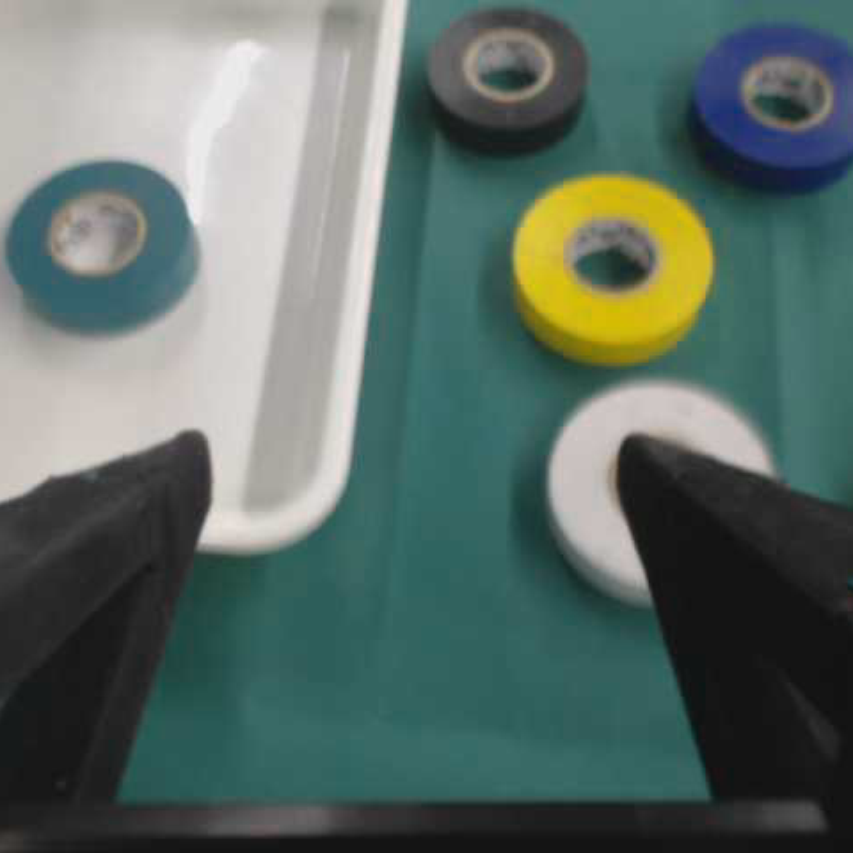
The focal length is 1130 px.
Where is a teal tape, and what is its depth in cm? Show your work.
Location: (103, 256)
Edge pixels: (15, 276), (187, 218)
Apparent size = √((187 - 15)² + (276 - 218)²) = 182 px
Actual size ≈ 6.8 cm
Depth = focal length · actual size / apparent size = 1130 · 6.8 / 182 = 42.2 cm
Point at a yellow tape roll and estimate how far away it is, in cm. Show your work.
Location: (592, 324)
Edge pixels: (516, 270), (711, 270)
Apparent size = 711 - 516 = 195 px
Actual size ≈ 7.3 cm
Depth = focal length · actual size / apparent size = 1130 · 7.3 / 195 = 42.3 cm
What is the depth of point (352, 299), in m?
0.396
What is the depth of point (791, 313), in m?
0.437
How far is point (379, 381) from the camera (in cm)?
43.0
